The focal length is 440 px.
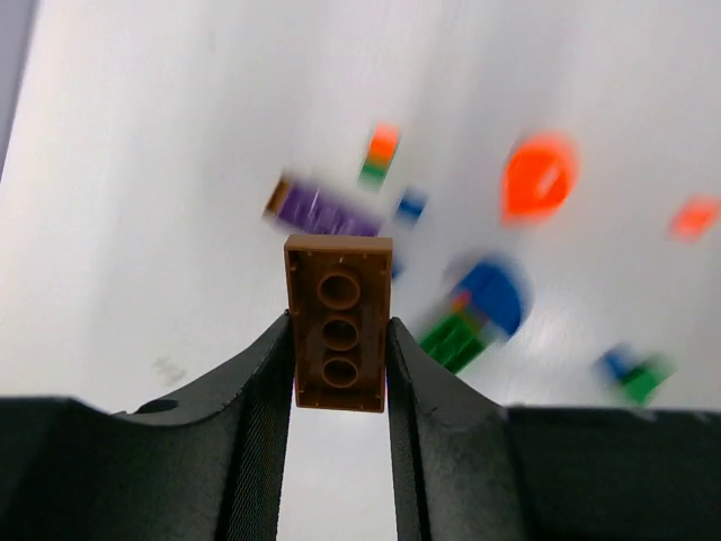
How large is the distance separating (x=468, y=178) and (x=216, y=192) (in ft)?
0.562

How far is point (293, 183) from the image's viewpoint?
0.300m

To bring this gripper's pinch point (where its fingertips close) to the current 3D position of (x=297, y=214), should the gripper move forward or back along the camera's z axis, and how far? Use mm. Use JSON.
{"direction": "forward", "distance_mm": 149}

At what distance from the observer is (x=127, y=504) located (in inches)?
1.91

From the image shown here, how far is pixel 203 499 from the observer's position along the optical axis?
6.4 cm

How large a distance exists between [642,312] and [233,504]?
288 millimetres

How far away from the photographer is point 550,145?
0.279 metres

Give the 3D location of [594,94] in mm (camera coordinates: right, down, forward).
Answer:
(148, -113, 274)

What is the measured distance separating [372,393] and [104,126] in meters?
0.287

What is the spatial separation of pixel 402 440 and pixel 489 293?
0.209m

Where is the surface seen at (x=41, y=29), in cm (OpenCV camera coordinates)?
(-22.9, -17.5, 31.4)

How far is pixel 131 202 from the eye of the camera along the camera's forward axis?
315mm

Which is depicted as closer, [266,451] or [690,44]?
[266,451]

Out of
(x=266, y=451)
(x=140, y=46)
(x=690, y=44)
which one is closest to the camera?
(x=266, y=451)

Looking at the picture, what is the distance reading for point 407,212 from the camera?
0.293 m

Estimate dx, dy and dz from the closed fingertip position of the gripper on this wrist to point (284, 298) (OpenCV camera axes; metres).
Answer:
(-0.046, -0.001, 0.157)

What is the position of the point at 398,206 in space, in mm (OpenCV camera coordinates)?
(26, -44, 293)

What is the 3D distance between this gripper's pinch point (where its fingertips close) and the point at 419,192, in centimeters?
16.5

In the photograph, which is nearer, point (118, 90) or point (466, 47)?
point (466, 47)

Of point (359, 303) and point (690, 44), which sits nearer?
point (359, 303)

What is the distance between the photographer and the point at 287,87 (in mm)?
296

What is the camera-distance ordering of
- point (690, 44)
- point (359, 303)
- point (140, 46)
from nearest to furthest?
point (359, 303), point (690, 44), point (140, 46)

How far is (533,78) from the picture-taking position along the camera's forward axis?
27.8cm

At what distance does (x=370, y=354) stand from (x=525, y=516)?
11.3 cm

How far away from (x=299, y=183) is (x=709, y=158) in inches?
10.19

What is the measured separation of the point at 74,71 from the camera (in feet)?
1.028

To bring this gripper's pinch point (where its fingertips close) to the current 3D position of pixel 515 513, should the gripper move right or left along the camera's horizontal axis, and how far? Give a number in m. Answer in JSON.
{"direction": "right", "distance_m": 0.019}
